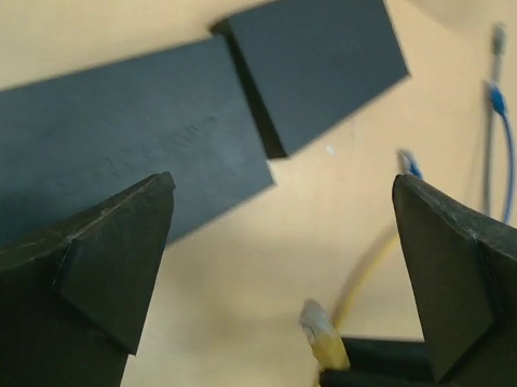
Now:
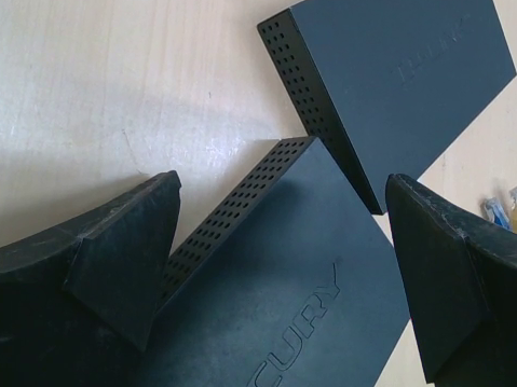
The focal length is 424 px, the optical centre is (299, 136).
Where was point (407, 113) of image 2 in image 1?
[312, 94]
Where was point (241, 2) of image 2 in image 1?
[198, 13]
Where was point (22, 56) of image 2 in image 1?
[57, 40]
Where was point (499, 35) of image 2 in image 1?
[395, 44]
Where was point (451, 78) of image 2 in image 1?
[351, 72]
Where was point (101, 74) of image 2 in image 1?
[104, 54]
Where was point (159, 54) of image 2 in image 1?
[141, 44]
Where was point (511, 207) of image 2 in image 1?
hidden
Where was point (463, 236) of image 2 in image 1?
on the gripper
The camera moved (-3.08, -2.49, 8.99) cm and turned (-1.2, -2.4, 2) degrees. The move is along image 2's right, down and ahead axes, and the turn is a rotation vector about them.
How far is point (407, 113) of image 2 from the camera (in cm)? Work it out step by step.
Same point in image 1: (312, 94)
Lens distortion: small
Without the rotation = (312, 94) rotated by (1.2, 2.4, -2) degrees = (328, 84)
Disparity in x = 328 - 407 = -79 px
Pixels from centre = 328 - 299 = 29 px
Depth = (focal length * move right - pixels from centre * move ahead) / disparity = (424 * (-3.08) - 29 * 8.99) / (-79) = (-1305.92 - 260.71) / (-79) = -1566.63 / (-79) = 19.8 cm
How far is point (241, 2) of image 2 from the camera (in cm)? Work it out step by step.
Same point in image 1: (198, 13)
Lens distortion: small
Without the rotation = (198, 13) rotated by (1.2, 2.4, -2) degrees = (212, 8)
Disparity in x = 212 - 241 = -29 px
Pixels from centre = 212 - 299 = -87 px
Depth = (focal length * move right - pixels from centre * move ahead) / disparity = (424 * (-3.08) - (-87) * 8.99) / (-29) = (-1305.92 - (-782.13)) / (-29) = -523.79 / (-29) = 18.1 cm
